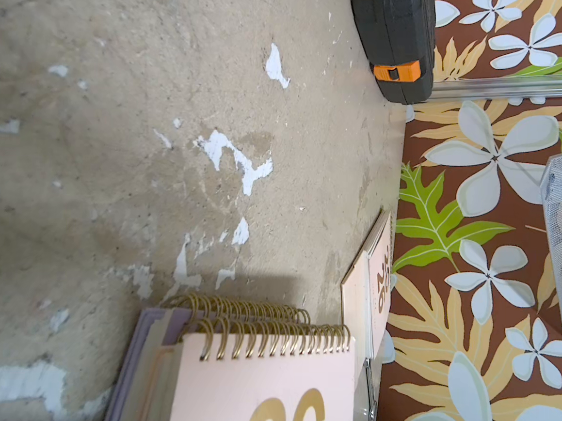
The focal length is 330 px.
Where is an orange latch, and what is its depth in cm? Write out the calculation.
Pixel: (405, 72)
Edge pixels: (375, 76), (420, 70)
Size in the image = sqrt((420 - 375)^2 + (76 - 70)^2) = 45 px
True size: about 5.5 cm
Depth = focal length * true size / size in the image = 330 * 5.5 / 45 = 40.3 cm
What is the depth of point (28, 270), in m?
0.09
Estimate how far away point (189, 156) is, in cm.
14.1
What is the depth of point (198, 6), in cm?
14.2
